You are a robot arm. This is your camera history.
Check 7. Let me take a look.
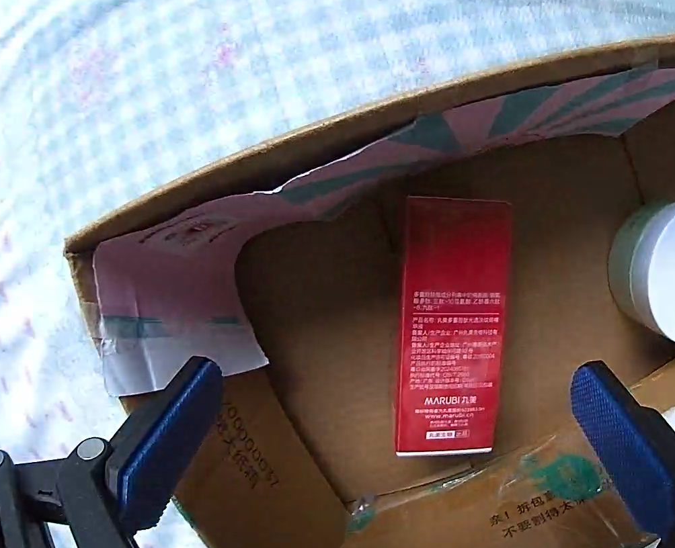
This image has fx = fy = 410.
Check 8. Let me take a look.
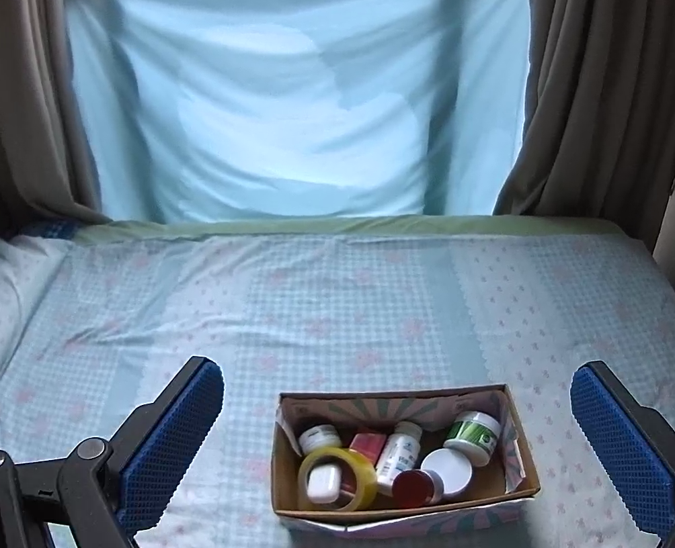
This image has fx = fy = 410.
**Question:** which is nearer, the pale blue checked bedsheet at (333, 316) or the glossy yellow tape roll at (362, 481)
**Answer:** the glossy yellow tape roll

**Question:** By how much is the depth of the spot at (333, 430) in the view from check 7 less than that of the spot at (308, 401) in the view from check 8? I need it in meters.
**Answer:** 0.343 m

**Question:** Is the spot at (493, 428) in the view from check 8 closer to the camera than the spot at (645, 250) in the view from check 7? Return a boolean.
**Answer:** false

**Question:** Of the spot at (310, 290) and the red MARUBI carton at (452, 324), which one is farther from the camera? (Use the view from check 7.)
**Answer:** the spot at (310, 290)

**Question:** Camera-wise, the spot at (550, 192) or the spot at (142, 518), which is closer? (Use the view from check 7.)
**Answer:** the spot at (142, 518)

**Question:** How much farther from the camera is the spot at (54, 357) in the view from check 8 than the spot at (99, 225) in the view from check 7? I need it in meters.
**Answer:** 0.605 m

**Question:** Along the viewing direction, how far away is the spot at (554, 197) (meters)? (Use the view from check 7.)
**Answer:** 0.173 m

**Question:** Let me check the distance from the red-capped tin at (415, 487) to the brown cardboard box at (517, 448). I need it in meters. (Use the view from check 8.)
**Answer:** 0.140 m

